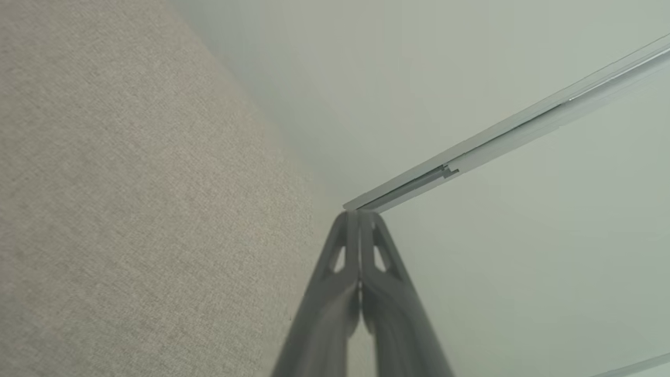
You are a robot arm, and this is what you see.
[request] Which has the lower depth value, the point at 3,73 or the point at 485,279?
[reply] The point at 3,73
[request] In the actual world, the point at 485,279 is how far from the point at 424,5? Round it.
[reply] 68 cm
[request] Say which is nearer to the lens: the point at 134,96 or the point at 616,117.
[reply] The point at 134,96
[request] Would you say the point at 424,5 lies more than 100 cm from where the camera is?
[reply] No
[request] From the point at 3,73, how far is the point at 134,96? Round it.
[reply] 8 cm
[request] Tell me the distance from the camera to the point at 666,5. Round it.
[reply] 59 cm
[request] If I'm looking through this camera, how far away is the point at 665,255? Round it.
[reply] 87 cm
